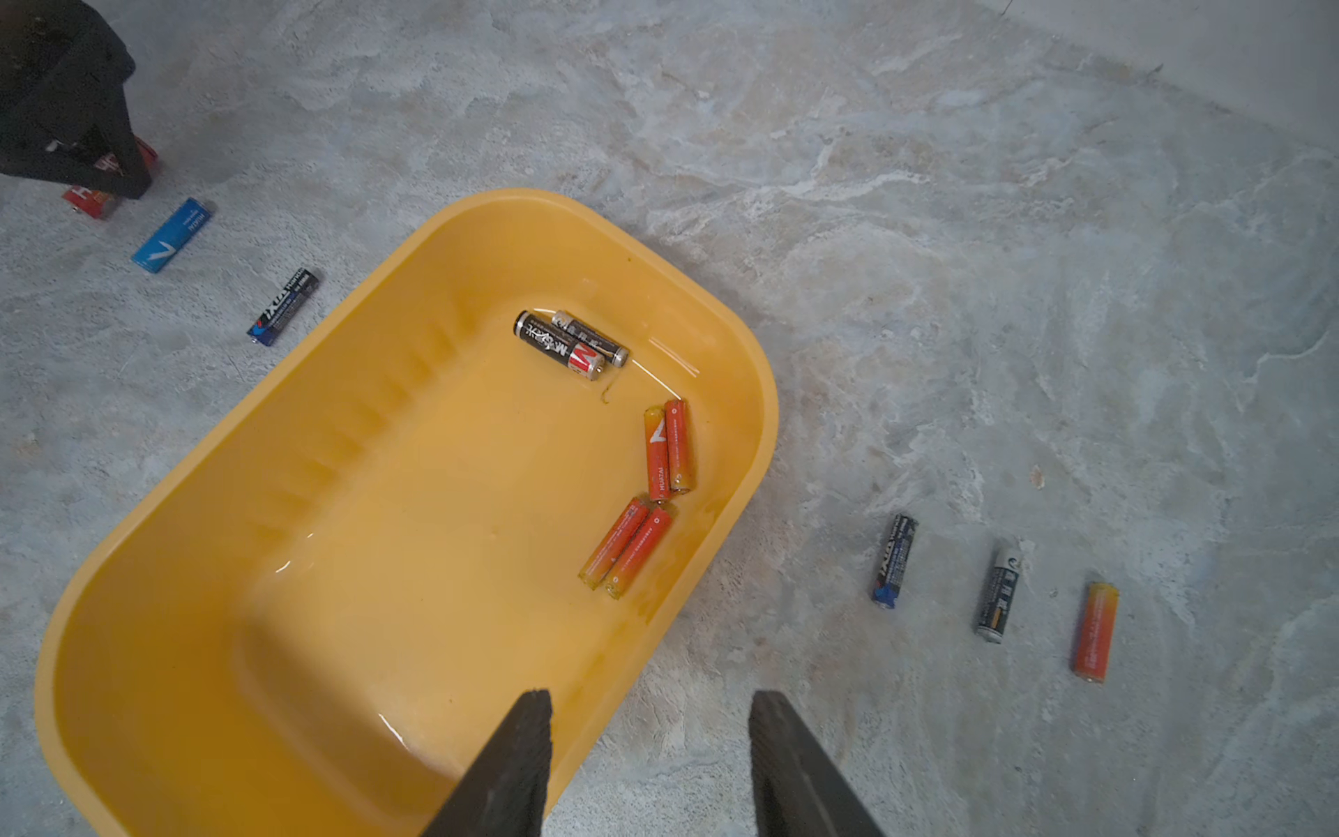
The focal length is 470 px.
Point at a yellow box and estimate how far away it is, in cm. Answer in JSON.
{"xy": [304, 629], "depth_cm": 21.3}
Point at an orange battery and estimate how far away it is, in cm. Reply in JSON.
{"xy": [607, 553], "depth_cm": 22.3}
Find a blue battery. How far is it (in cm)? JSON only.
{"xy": [188, 219], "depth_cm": 26.3}
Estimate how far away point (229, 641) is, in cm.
20.5
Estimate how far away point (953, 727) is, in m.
0.216
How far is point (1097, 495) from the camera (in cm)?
24.8
